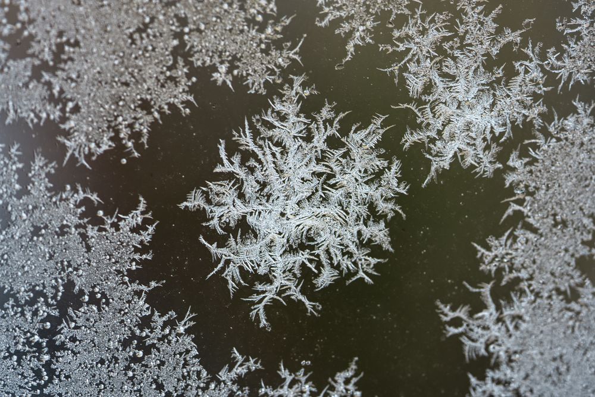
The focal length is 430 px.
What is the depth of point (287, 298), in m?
0.056
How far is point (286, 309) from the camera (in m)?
0.056
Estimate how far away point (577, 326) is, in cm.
5.5
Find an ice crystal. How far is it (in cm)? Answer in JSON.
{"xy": [300, 203], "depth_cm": 5.6}
